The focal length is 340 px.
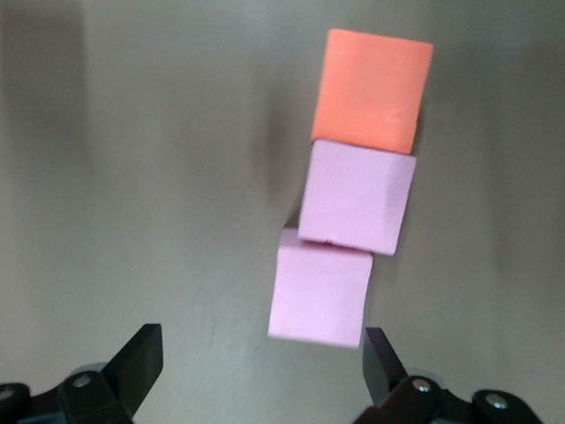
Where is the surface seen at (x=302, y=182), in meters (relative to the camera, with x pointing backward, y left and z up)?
(-0.262, -0.013, 0.025)

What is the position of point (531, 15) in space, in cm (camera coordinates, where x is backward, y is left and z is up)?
(-23.4, -16.9, 13.8)

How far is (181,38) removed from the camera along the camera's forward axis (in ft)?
0.823

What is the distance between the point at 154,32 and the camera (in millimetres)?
251

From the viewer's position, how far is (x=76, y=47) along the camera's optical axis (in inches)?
10.12

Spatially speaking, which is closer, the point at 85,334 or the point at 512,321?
the point at 512,321

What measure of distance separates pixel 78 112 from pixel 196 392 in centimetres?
25.2

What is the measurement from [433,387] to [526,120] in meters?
0.226

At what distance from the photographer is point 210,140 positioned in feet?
0.857

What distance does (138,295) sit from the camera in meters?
0.286

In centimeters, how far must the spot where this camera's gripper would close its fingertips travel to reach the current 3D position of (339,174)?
10.2

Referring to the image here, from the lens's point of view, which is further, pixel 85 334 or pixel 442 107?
pixel 85 334

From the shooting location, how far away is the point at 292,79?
251 mm

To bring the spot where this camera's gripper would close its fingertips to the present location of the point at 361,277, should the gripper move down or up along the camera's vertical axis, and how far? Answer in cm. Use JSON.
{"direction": "up", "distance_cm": 2.5}

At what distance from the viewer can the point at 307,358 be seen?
285 mm

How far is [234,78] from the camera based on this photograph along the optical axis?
0.830 ft

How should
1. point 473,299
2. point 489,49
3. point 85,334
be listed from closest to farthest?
point 489,49, point 473,299, point 85,334

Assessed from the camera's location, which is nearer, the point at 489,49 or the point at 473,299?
the point at 489,49

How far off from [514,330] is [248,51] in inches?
11.74

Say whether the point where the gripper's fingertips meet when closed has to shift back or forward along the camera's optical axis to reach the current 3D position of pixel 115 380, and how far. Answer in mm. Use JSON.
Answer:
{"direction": "back", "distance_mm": 51}

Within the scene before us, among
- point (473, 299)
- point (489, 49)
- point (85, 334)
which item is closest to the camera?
point (489, 49)

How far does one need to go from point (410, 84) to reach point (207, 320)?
0.230 meters

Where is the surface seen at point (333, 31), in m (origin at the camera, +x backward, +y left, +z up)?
(-0.190, -0.027, 0.103)

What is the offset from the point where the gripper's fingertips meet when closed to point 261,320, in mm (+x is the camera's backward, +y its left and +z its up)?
(-118, 9, -24)

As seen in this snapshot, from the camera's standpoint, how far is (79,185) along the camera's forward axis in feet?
0.899

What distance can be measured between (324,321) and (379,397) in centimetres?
9.1

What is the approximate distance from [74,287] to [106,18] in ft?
0.709
